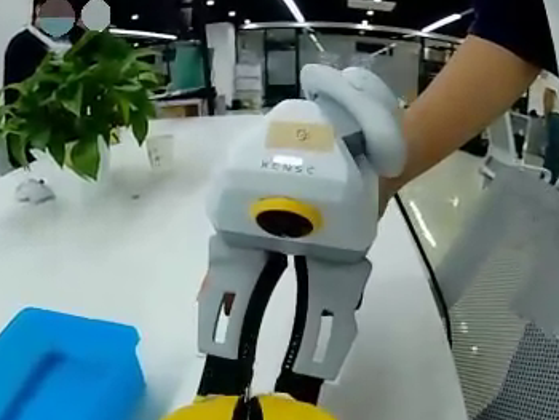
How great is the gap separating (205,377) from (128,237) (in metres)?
0.37

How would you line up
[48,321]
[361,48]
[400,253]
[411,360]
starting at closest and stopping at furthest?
[48,321] → [411,360] → [400,253] → [361,48]

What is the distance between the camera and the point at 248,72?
6298mm

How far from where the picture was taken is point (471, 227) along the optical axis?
1.089ft

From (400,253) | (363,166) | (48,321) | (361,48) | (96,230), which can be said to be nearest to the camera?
(363,166)

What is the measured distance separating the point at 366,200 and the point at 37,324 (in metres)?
0.28

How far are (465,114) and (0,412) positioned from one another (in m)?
0.45

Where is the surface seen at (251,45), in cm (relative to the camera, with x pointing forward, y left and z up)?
(609.7, 47.6, 326.4)

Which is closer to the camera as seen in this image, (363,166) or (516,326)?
(363,166)

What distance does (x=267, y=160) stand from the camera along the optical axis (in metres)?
0.12

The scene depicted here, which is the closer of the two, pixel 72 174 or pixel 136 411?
pixel 136 411

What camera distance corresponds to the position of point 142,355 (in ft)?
0.84

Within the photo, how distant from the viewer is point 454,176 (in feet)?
11.55

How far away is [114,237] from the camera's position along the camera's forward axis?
0.46 metres

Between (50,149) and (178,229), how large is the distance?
0.27 metres

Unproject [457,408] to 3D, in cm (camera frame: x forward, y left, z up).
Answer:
(20.4, -14.5, -14.9)

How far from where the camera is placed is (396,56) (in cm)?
569.0

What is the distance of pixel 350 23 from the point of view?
18.622ft

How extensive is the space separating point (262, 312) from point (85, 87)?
1.632 ft

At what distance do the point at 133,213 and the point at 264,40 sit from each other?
20.999 ft

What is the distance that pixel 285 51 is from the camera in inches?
237.87

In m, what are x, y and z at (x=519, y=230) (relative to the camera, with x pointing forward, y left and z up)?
(0.279, -0.246, -0.014)

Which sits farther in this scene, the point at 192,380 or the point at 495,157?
the point at 495,157
